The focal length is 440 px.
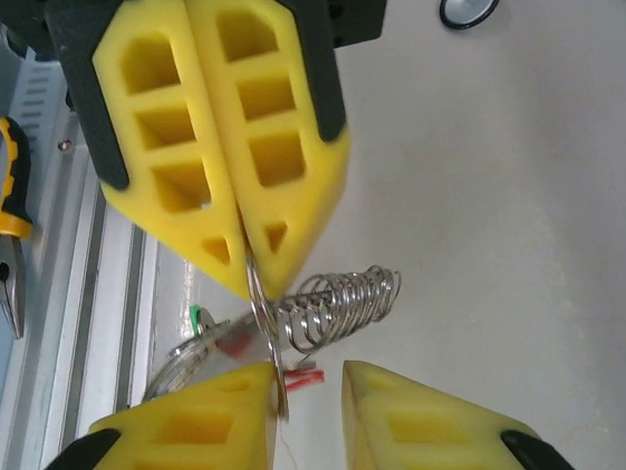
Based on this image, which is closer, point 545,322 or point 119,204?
point 119,204

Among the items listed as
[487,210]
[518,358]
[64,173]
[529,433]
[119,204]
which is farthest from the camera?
[64,173]

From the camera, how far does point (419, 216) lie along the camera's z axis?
283 mm

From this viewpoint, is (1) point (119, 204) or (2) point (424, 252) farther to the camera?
(2) point (424, 252)

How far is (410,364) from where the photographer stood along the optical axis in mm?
252

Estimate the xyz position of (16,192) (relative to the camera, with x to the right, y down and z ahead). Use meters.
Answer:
(-0.197, -0.028, 0.285)

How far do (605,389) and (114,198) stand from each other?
0.883 feet

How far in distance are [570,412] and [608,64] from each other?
0.797ft

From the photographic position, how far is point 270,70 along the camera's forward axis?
0.082m

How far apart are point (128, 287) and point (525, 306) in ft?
0.795

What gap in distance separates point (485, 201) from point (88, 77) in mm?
254

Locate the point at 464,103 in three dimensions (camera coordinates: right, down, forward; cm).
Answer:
(10.8, -9.3, 31.0)

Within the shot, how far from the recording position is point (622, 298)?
0.846 ft

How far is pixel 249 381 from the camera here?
0.081 m

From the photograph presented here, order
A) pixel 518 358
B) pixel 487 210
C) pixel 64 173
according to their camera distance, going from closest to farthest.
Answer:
pixel 518 358 → pixel 487 210 → pixel 64 173

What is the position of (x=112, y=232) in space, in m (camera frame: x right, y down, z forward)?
(-0.135, -0.001, 0.290)

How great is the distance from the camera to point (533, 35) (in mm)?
327

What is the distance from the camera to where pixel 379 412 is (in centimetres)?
7.0

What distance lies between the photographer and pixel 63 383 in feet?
0.845

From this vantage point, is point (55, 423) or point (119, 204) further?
point (55, 423)

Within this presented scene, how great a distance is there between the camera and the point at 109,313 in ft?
0.890

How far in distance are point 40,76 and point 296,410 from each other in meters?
0.318

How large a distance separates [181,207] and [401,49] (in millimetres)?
289
